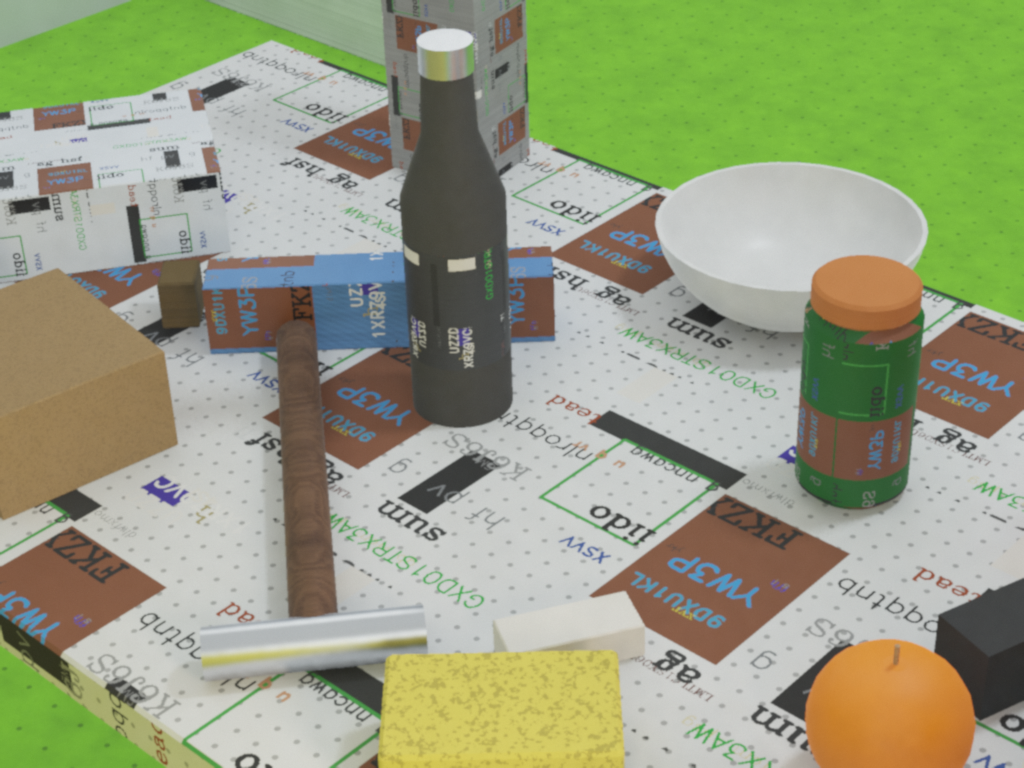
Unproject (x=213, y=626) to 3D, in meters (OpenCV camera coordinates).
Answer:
(-0.147, 0.119, 0.954)

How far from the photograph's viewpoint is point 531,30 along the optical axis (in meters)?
3.771

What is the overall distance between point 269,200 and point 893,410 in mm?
542

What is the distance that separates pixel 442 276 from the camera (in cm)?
108.1

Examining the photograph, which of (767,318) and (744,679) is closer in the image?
(744,679)

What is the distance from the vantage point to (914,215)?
4.027 ft

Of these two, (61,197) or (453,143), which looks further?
(61,197)

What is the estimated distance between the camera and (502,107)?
4.524ft

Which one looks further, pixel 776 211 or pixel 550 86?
pixel 550 86

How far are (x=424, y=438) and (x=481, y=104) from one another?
1.054 feet

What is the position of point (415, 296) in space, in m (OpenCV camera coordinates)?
(-0.055, -0.050, 1.100)

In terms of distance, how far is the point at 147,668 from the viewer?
0.966 meters

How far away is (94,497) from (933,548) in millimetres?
463

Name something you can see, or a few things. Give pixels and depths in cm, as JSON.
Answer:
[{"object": "box", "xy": [349, 299], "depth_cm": 119.2}, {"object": "hammer", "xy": [307, 555], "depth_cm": 99.7}]

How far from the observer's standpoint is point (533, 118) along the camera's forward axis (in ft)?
11.280

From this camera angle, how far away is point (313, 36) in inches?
147.61

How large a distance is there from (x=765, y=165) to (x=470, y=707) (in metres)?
0.535

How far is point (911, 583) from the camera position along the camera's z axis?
3.296ft
